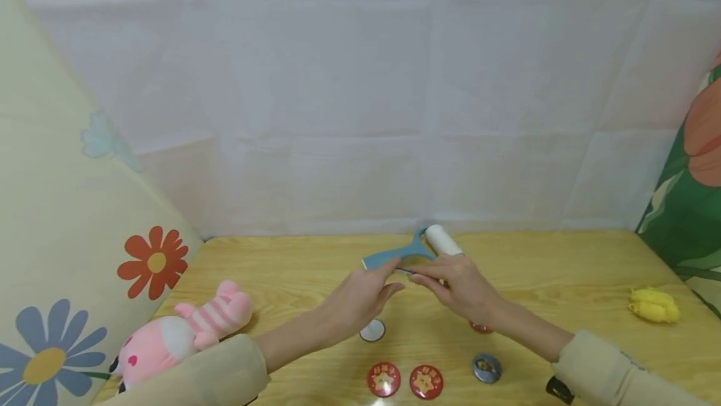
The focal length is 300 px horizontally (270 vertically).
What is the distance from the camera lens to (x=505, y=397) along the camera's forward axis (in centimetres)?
41.0

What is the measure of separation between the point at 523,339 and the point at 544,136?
15.99 inches

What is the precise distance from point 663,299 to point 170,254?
0.906m

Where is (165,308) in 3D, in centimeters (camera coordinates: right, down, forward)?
(-35.5, 21.3, 59.8)

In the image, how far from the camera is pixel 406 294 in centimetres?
57.5

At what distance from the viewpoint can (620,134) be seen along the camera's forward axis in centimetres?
53.3

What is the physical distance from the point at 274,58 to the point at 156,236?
408 millimetres

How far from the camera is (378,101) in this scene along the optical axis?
0.540m

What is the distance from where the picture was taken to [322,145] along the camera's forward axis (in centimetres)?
58.8

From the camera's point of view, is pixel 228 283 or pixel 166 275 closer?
pixel 228 283

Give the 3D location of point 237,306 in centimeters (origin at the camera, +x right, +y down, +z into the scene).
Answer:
(-19.8, 18.5, 51.7)

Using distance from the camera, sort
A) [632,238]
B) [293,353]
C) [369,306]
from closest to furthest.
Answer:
[293,353] → [369,306] → [632,238]

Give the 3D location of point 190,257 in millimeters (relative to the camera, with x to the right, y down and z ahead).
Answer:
(-359, 129, 692)

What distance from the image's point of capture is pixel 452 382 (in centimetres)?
43.9

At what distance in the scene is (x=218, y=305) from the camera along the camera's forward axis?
0.527 m

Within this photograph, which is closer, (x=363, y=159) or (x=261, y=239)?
(x=363, y=159)

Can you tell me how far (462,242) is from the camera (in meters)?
0.667

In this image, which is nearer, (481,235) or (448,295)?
(448,295)

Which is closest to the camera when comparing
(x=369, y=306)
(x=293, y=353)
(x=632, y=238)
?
(x=293, y=353)

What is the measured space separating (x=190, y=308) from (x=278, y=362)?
305mm

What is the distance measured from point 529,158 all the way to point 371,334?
0.464 meters

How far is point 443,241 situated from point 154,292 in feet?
1.817

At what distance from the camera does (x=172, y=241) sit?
0.633 meters
